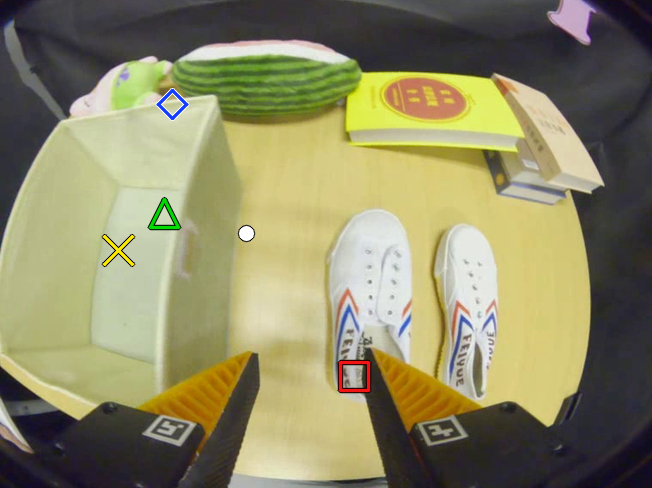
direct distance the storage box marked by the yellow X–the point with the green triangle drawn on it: 88 mm
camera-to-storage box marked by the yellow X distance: 288 mm
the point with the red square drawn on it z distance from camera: 231 mm
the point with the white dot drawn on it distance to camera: 319 mm
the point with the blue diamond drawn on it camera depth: 183 mm
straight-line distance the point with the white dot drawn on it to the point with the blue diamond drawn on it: 190 mm
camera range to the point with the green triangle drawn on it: 315 mm
